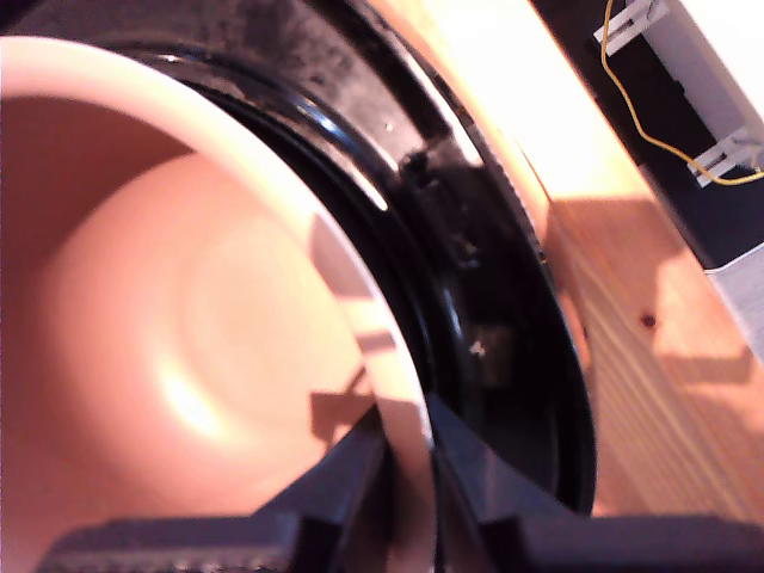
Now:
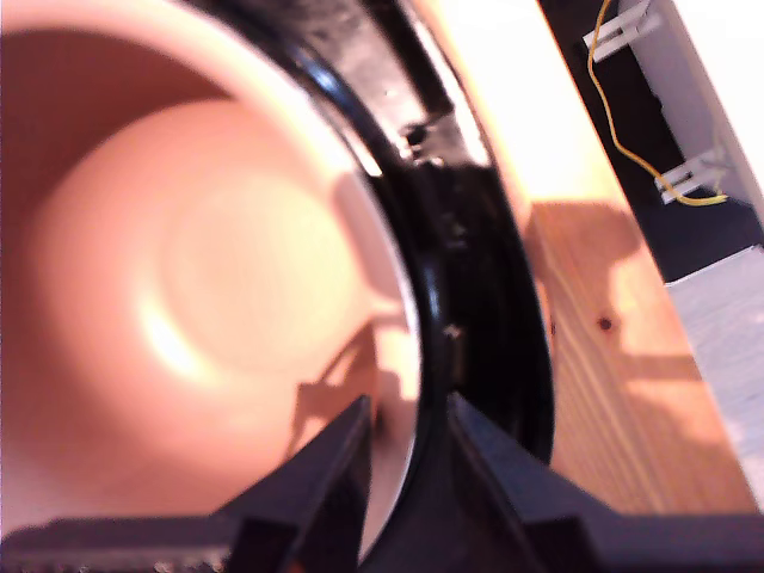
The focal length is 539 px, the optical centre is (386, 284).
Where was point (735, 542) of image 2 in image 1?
on the gripper
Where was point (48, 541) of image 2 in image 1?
on the gripper
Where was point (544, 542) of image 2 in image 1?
on the gripper
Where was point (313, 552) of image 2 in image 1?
on the gripper
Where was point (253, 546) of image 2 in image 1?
on the gripper
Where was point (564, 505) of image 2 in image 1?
on the gripper
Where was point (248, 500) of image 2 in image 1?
on the gripper
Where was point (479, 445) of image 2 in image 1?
on the gripper
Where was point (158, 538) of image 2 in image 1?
on the gripper
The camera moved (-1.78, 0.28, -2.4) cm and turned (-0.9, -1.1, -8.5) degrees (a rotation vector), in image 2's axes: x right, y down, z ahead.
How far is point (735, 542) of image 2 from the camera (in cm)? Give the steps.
Same point in image 1: it moves with the camera, so can't triangulate
Estimated depth ≈ 5.3 cm
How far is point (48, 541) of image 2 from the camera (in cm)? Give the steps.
Same point in image 1: it moves with the camera, so can't triangulate
Estimated depth ≈ 5.8 cm
